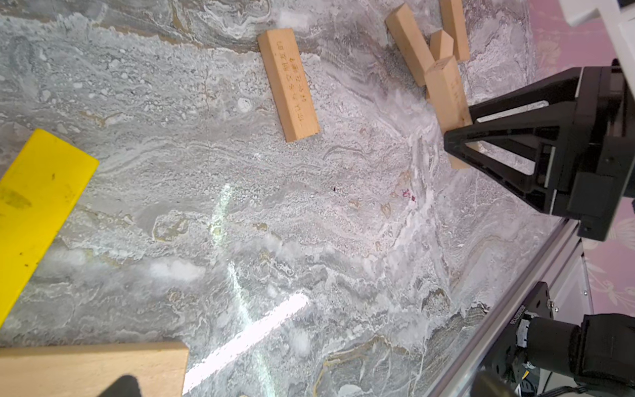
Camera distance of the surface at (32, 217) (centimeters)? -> 15.3 centimeters.
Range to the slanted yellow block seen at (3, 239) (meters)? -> 0.146 meters.
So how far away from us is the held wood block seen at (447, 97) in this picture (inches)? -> 9.6 inches.
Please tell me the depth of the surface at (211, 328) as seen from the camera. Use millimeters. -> 220 millimeters.
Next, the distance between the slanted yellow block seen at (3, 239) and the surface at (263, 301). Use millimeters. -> 150 millimeters.
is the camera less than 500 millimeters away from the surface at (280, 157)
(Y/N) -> Y.
